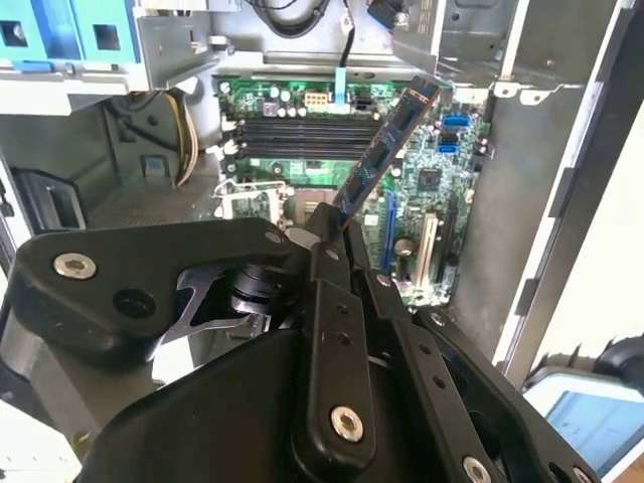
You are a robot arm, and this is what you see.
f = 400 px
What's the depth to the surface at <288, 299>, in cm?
Roughly 11.0 centimeters

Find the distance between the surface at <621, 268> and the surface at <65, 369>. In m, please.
Roughly 0.558 meters

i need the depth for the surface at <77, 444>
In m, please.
Roughly 0.060 meters

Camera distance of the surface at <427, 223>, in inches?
Roughly 15.7 inches

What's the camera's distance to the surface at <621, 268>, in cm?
Roughly 46.0 centimeters

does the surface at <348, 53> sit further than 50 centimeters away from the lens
No

